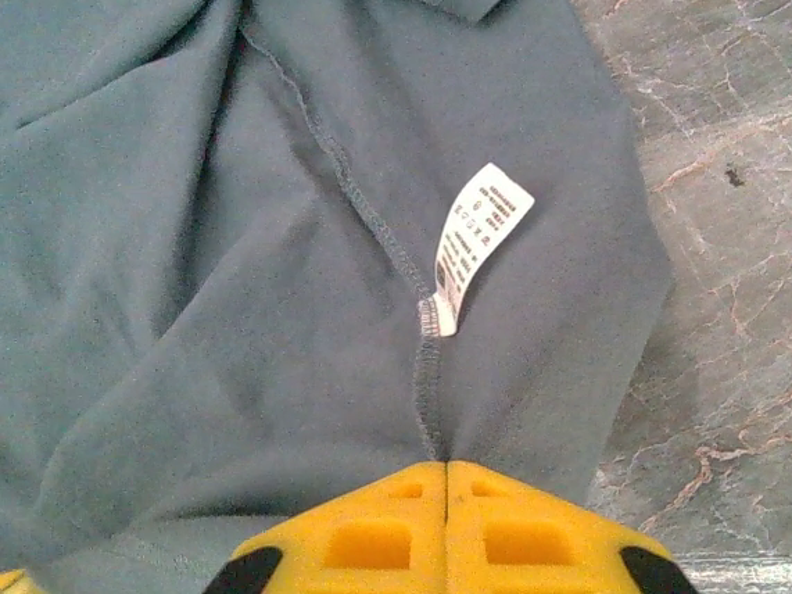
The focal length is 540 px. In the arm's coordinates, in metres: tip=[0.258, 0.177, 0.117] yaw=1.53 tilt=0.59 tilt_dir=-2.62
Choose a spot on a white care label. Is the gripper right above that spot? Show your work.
White care label: pixel (491, 204)
Spot straight below the gripper: (530, 414)
Error right in the picture ≈ -0.016 m
Error up in the picture ≈ 0.065 m
Picture right, in the arm's axes = (cos(yaw), sin(yaw)) = (cos(1.53), sin(1.53)) = (0.041, 0.999)
Picture up, in the arm's axes = (-sin(yaw), cos(yaw)) = (-0.999, 0.041)
Move = error right × picture right + error up × picture up = -0.016 × (0.041, 0.999) + 0.065 × (-0.999, 0.041) = (-0.066, -0.013) m
Goal = tip + move = (0.258, 0.177) + (-0.066, -0.013) = (0.192, 0.164) m
Distance to move = √((-0.066)² + (-0.013)²) = 0.067 m
Lined up (within 0.02 m)? 0.067 ≥ 0.02, so no
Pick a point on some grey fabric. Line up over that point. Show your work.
Grey fabric: pixel (242, 142)
Spot straight below the gripper: (530, 414)
Error right in the picture ≈ -0.123 m
Error up in the picture ≈ 0.099 m
Picture right, in the arm's axes = (cos(yaw), sin(yaw)) = (cos(1.53), sin(1.53)) = (0.041, 0.999)
Picture up, in the arm's axes = (-sin(yaw), cos(yaw)) = (-0.999, 0.041)
Move = error right × picture right + error up × picture up = -0.123 × (0.041, 0.999) + 0.099 × (-0.999, 0.041) = (-0.104, -0.119) m
Goal = tip + move = (0.258, 0.177) + (-0.104, -0.119) = (0.154, 0.058) m
Distance to move = √((-0.104)² + (-0.119)²) = 0.158 m
Lined up already (within 0.02 m)? 0.158 ≥ 0.02, so no
